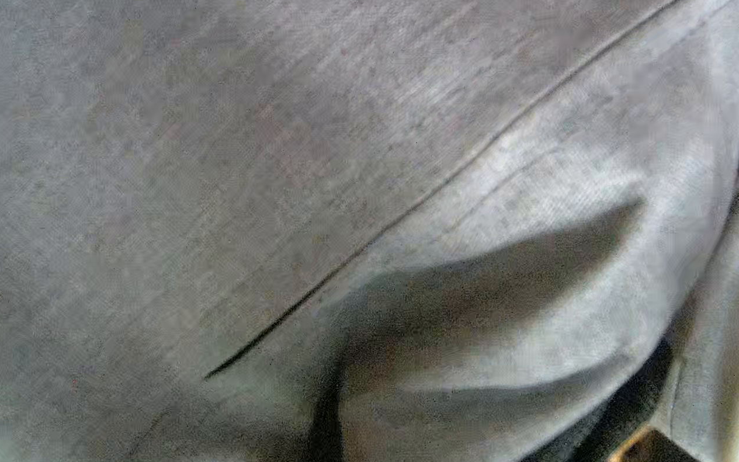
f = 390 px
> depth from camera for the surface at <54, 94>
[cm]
7.7 centimeters.
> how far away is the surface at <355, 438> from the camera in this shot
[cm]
8.7 centimeters.
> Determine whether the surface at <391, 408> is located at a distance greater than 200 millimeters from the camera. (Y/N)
N.
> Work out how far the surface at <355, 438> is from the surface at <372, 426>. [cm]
0.7 centimeters.
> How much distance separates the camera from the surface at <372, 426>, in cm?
9.3 centimeters.
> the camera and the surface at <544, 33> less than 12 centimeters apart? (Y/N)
Y.
